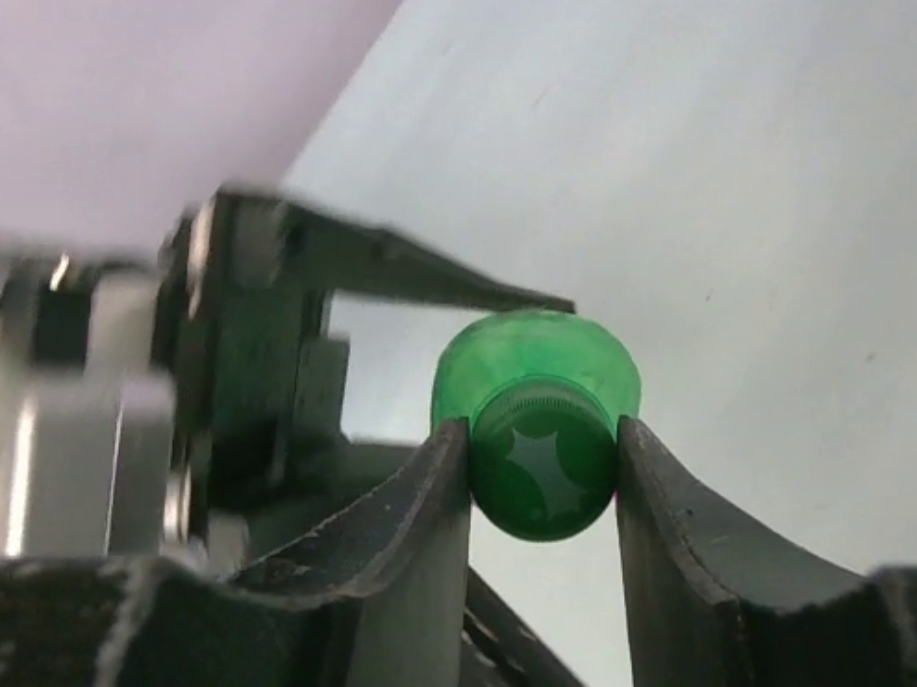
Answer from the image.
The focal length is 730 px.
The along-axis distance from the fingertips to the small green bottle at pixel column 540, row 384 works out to 0.012 m.
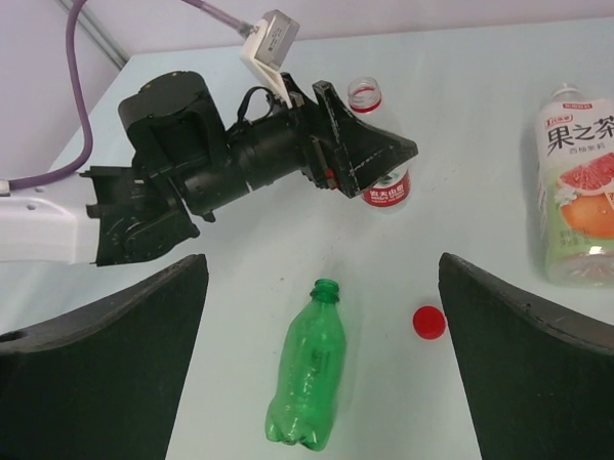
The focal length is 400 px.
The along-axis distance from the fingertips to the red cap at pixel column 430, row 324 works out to 0.087 m.
